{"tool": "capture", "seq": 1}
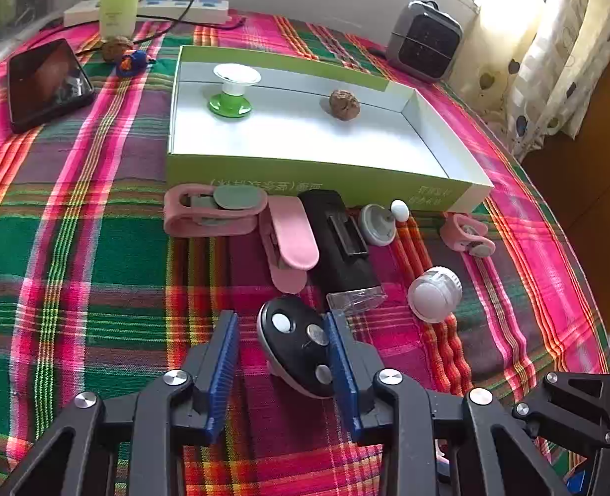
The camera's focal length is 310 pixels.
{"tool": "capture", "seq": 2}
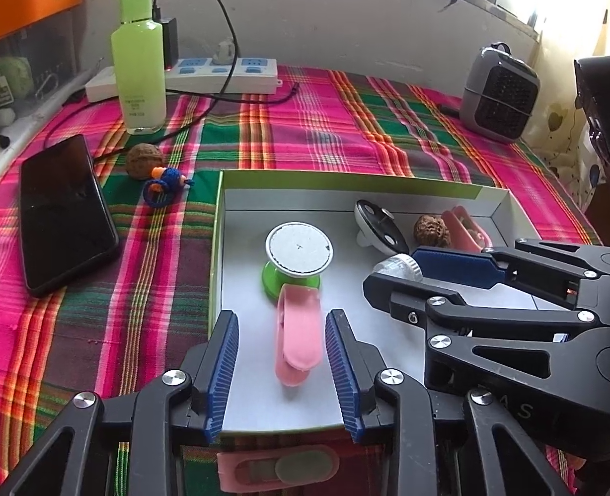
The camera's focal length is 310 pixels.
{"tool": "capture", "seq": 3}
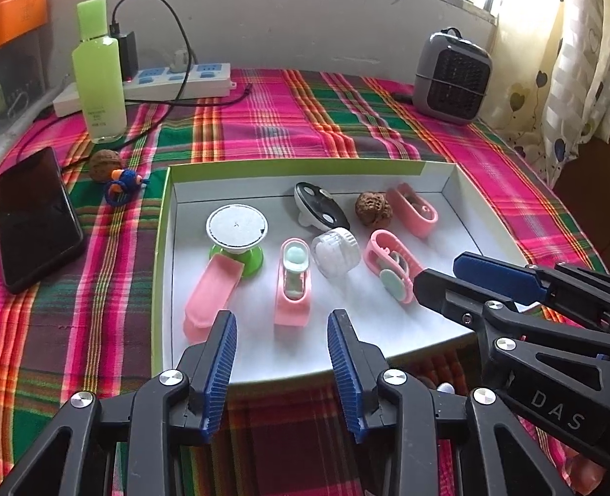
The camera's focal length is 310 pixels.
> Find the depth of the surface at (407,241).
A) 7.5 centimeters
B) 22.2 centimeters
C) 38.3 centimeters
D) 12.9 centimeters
B
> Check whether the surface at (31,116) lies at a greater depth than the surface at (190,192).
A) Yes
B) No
A
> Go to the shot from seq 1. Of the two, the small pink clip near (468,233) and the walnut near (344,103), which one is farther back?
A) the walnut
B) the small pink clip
A
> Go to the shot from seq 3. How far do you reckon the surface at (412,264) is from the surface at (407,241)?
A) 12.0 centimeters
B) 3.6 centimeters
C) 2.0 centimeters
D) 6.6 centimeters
B
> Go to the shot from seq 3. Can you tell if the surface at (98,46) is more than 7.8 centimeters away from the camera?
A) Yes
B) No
A
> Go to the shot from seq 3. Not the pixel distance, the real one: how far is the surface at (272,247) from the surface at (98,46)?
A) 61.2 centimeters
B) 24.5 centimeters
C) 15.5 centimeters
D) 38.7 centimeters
B
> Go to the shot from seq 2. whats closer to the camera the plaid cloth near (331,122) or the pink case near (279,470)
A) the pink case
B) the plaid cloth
A
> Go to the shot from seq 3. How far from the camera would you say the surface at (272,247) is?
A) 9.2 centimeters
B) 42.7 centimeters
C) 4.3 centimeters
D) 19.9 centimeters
D
